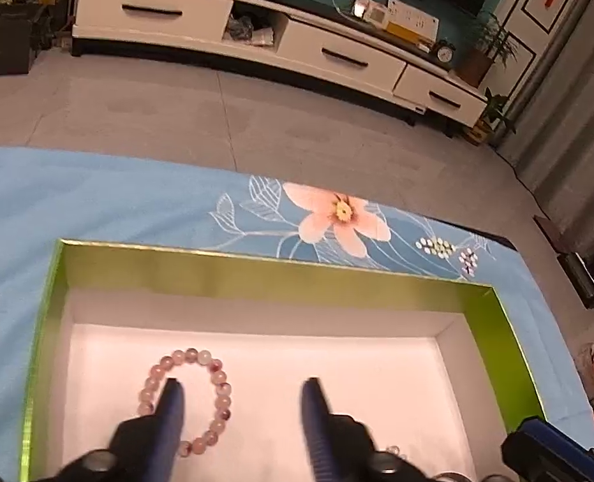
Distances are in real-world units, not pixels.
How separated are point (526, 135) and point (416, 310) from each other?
259.1cm

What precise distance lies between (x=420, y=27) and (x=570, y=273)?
1.454m

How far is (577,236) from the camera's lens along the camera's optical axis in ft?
6.146

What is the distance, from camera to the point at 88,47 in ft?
4.289

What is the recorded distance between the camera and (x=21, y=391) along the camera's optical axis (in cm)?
15.5

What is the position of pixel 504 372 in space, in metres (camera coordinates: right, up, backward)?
(0.146, -0.083, -0.231)

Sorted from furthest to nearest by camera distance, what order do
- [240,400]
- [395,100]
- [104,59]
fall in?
[395,100], [104,59], [240,400]

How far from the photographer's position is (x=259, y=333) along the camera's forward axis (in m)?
0.236

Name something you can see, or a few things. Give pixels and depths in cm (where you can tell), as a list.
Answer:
- green box (261,273): 19.4 cm
- pink bead bracelet (188,398)

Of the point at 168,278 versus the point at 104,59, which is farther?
the point at 104,59

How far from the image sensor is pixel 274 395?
21.6 centimetres

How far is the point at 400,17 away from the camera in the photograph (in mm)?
1744

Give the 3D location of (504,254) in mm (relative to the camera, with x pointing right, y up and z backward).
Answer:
(278, -10, -470)

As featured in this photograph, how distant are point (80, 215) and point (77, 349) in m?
0.107

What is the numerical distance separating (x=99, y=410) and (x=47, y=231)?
132mm

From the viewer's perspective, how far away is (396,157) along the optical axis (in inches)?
64.26

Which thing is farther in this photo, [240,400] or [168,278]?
[240,400]

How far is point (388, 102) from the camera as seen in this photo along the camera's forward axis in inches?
73.89
